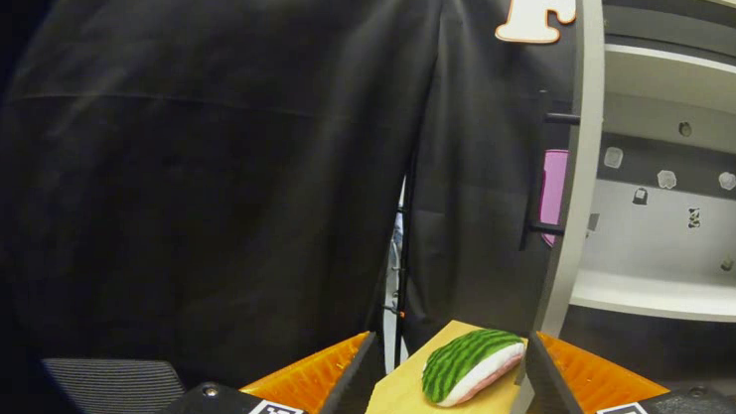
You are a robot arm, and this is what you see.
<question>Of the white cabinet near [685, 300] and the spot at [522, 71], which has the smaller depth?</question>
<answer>The white cabinet near [685, 300]</answer>
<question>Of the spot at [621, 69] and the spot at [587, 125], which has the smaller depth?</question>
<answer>The spot at [587, 125]</answer>
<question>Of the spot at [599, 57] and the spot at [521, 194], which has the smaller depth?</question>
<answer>The spot at [599, 57]</answer>
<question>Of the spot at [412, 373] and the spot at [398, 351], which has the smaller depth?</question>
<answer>The spot at [412, 373]</answer>
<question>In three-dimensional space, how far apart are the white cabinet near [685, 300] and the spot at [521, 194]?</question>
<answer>Approx. 48.9 cm</answer>
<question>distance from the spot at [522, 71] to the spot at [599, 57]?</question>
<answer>Approx. 63.7 cm</answer>
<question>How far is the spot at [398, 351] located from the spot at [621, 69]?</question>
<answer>Approx. 106.3 cm</answer>
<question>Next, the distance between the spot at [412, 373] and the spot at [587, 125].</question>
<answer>Approx. 67.3 cm</answer>
